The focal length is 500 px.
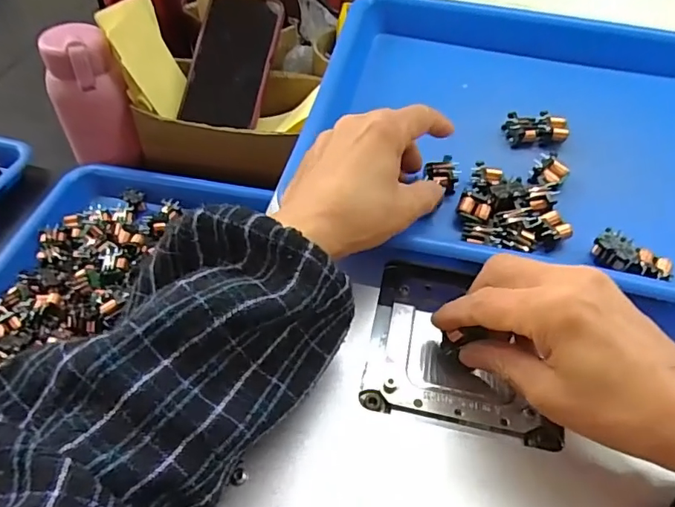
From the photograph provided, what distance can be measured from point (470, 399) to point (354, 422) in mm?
61

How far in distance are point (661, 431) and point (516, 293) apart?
6.9 cm

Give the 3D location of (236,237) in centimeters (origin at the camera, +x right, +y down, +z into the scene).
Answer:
(-4.3, -0.7, 21.4)

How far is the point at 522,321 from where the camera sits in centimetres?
20.3

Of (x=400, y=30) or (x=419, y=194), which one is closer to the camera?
(x=419, y=194)

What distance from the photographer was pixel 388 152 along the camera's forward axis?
9.98 inches

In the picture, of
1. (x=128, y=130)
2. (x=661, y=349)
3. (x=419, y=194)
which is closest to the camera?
(x=661, y=349)

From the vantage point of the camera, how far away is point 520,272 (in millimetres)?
226

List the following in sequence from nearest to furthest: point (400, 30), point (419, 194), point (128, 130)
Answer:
1. point (419, 194)
2. point (400, 30)
3. point (128, 130)

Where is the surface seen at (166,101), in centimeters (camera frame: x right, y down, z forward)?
(-17.3, -15.4, 51.4)

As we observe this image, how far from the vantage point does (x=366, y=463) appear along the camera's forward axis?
0.737ft

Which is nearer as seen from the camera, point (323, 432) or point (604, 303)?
point (604, 303)

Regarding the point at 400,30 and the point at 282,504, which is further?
the point at 400,30

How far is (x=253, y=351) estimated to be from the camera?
203 mm

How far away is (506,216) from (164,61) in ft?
1.276

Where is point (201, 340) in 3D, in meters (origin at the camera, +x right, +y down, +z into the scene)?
(-0.052, 0.033, 0.192)

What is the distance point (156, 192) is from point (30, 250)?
12.3 cm

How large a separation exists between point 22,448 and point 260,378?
83mm

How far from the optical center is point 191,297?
194 mm

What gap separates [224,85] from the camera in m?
0.522

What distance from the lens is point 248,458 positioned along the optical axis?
0.719ft

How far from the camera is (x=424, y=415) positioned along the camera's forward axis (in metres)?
0.245

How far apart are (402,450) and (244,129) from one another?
1.192 ft
